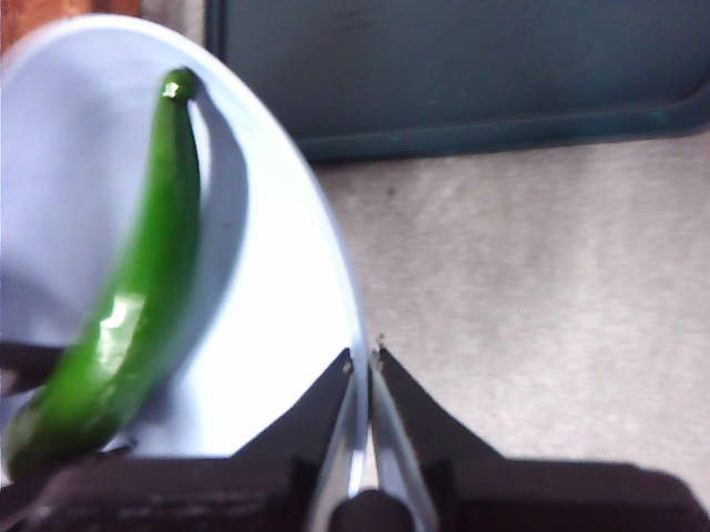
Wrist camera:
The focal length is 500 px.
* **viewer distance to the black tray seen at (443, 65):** 23.1 cm
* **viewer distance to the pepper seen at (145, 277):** 14.9 cm
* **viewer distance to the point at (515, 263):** 21.9 cm
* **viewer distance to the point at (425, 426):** 8.9 cm
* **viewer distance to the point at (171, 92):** 14.1 cm
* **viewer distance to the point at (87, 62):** 15.1 cm
